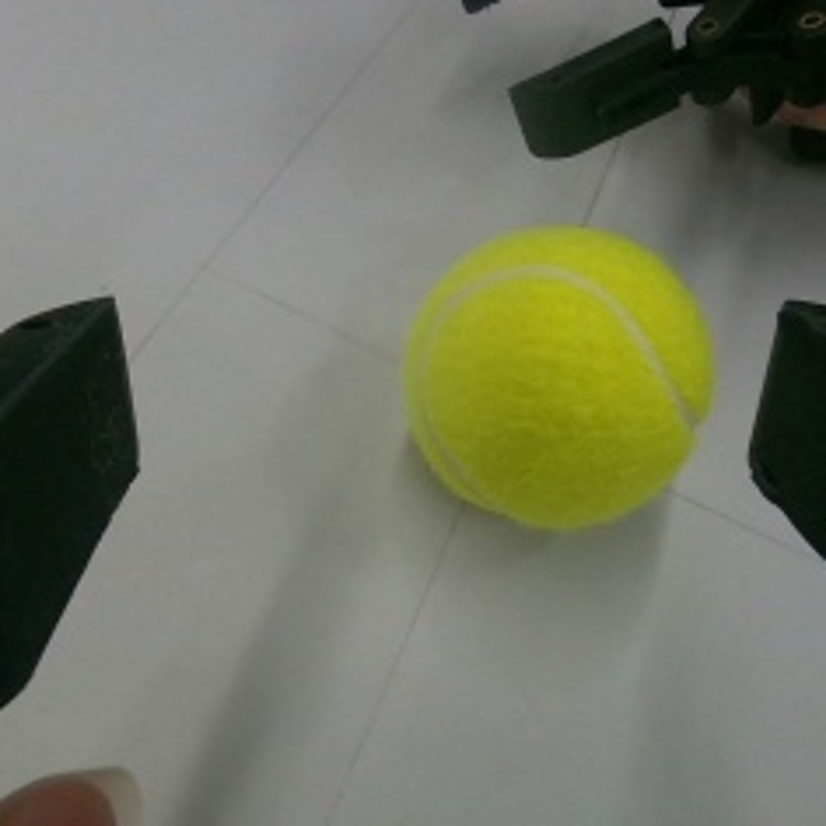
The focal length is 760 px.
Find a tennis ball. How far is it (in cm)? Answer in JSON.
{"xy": [558, 372], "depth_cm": 14.3}
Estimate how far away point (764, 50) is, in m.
0.180
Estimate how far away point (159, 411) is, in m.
0.190
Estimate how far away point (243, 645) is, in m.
0.165
